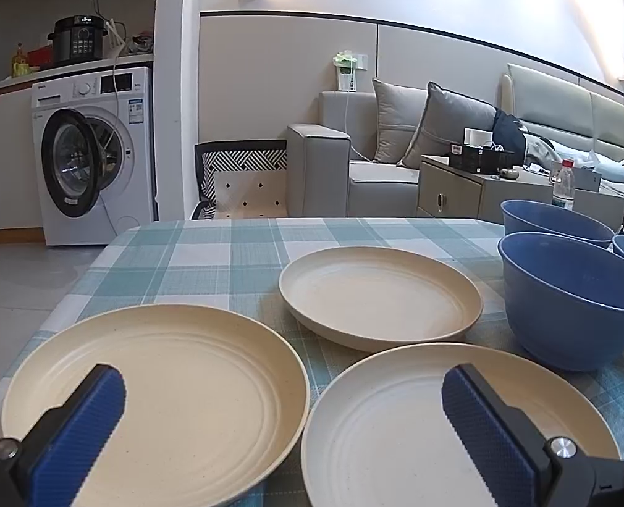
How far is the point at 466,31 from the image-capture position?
6.723 feet

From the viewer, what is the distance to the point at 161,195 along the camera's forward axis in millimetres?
1652

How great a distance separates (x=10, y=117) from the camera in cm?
138.8

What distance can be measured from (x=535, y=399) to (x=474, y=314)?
0.111 meters

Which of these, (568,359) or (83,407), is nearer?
(83,407)

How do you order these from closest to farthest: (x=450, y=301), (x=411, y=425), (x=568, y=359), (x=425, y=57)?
(x=411, y=425), (x=568, y=359), (x=450, y=301), (x=425, y=57)

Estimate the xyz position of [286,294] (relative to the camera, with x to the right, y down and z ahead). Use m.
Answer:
(-0.023, 0.038, 0.345)

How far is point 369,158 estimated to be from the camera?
6.832 feet

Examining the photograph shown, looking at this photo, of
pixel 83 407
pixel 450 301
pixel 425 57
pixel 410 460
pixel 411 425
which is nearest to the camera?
pixel 83 407

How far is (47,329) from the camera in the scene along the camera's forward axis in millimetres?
285

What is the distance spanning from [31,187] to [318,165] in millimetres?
1485

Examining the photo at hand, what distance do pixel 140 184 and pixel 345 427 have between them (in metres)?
1.638

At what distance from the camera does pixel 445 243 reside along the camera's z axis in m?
0.562

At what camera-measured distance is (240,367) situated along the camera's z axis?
0.263 meters

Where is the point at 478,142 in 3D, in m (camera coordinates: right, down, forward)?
(0.583, -0.383, 1.188)

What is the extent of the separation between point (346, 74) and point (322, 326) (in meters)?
2.045

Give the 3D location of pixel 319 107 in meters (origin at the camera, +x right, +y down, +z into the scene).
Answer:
(0.053, -0.842, 2.071)

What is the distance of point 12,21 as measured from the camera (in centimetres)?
152.6

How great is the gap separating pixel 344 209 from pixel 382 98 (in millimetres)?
772

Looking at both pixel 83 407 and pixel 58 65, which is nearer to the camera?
pixel 83 407

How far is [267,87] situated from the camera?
79.76 inches

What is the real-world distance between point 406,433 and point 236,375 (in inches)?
4.89

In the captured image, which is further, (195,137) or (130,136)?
(195,137)
